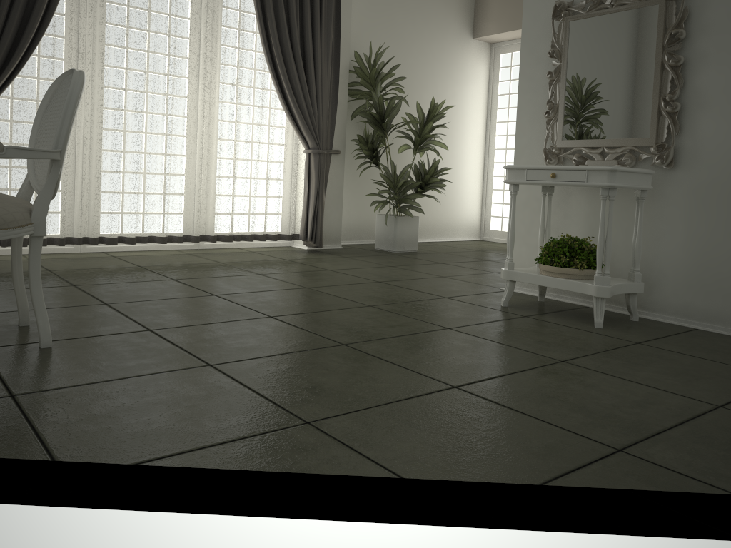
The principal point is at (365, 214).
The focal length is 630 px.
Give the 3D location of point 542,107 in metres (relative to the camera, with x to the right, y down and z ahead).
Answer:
(1.13, -0.68, 4.00)

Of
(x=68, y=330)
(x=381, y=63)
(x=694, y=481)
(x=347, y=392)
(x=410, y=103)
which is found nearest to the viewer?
(x=694, y=481)

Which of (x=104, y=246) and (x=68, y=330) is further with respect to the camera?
(x=104, y=246)

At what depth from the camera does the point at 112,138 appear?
15.7 ft

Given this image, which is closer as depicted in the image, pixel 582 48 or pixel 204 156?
pixel 582 48

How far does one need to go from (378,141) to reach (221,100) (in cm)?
168

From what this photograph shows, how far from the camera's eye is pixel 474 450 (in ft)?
5.24

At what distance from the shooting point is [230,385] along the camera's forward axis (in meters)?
2.00

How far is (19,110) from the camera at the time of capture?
4.42m

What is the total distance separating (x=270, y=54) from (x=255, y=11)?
0.37 meters

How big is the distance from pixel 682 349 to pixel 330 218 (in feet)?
12.8

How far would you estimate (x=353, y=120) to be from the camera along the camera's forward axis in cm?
670

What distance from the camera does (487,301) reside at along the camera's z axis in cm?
372

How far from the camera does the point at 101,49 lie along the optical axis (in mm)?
4701

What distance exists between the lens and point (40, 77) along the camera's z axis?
14.8 ft

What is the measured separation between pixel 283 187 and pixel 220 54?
130 cm

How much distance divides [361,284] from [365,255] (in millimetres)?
1692

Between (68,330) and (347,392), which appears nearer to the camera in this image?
(347,392)

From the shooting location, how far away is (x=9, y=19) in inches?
163

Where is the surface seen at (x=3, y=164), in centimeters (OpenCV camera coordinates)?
(-253, -35, 441)

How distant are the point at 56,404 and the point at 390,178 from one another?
4552 millimetres

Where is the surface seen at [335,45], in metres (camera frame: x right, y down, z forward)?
(-0.28, -1.59, 5.91)

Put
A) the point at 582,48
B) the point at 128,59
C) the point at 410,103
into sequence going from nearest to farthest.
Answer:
the point at 582,48 < the point at 128,59 < the point at 410,103
